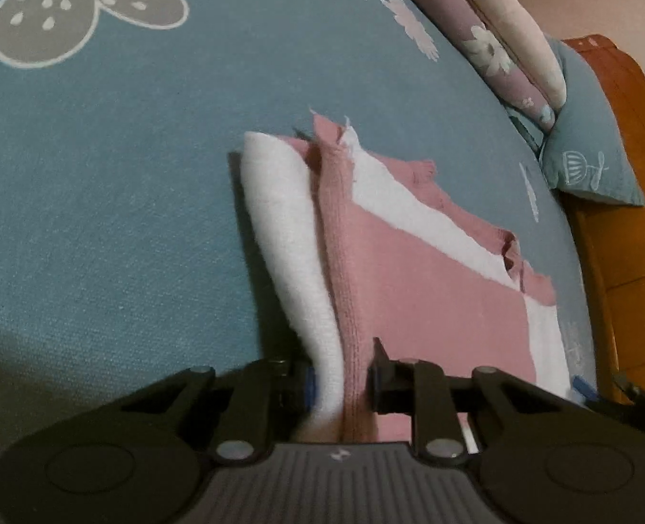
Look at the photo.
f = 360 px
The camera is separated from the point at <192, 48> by 0.137 m.
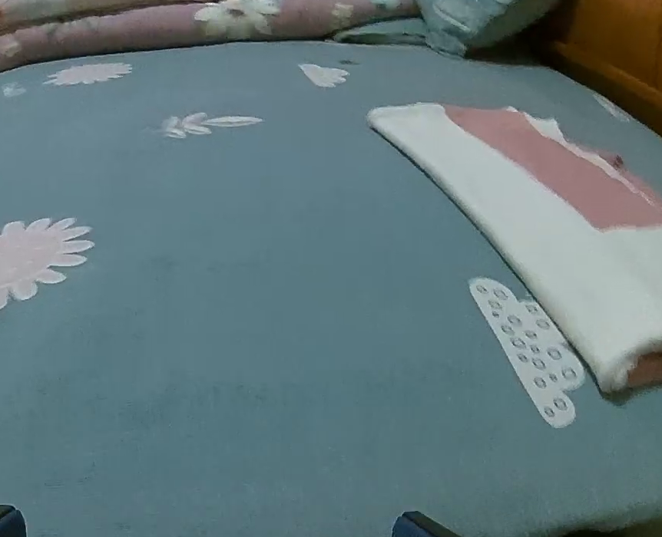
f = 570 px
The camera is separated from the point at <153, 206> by 0.450 m.
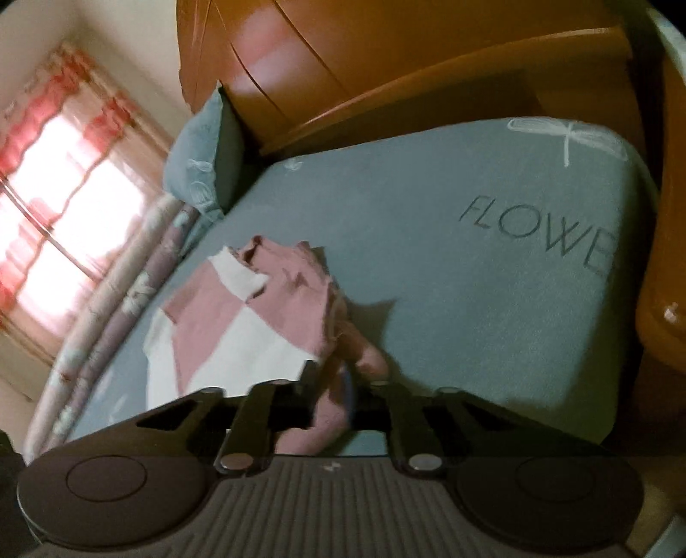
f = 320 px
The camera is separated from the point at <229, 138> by 0.776 m.
